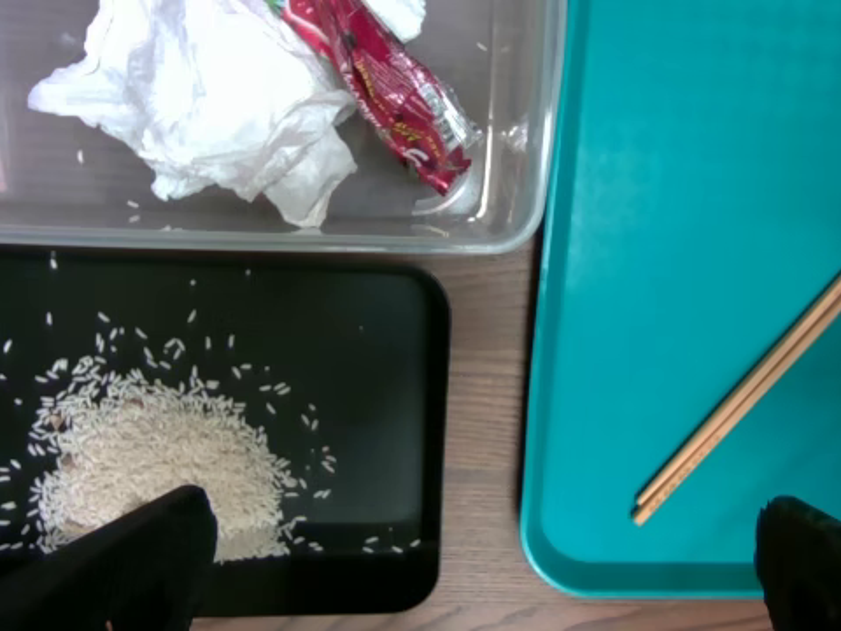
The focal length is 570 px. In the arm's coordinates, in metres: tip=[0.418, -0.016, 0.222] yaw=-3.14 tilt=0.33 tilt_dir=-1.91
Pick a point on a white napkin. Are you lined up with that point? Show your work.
White napkin: pixel (207, 97)
Where the gripper would land: (439, 320)
Error right in the picture ≈ -0.100 m
Error up in the picture ≈ 0.104 m
Picture right, in the arm's axes = (cos(yaw), sin(yaw)) = (cos(-3.14), sin(-3.14)) = (-1.000, -0.002)
Picture up, in the arm's axes = (-sin(yaw), cos(yaw)) = (0.002, -1.000)
Move = error right × picture right + error up × picture up = -0.100 × (-1.000, -0.002) + 0.104 × (0.002, -1.000) = (0.100, -0.104) m
New position = tip + move = (0.418, -0.016) + (0.100, -0.104) = (0.518, -0.120) m
Length of the move = √(0.100² + (-0.104)²) = 0.144 m
Lined up (within 0.02 m)? 0.144 ≥ 0.02, so no
